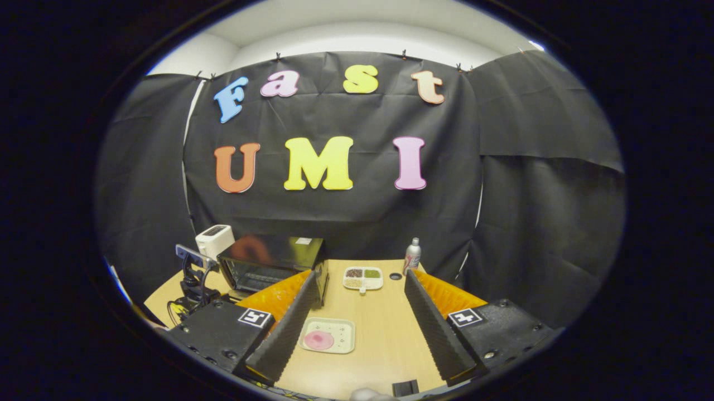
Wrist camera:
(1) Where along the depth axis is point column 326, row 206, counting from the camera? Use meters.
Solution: 0.914 meters
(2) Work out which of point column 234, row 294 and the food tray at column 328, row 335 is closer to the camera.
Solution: the food tray at column 328, row 335
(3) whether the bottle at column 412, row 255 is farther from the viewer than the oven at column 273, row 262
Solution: yes
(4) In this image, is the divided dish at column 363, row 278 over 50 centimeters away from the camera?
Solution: yes
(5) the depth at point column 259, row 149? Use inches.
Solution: 31.1 inches
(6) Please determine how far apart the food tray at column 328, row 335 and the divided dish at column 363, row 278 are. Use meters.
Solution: 0.329 meters
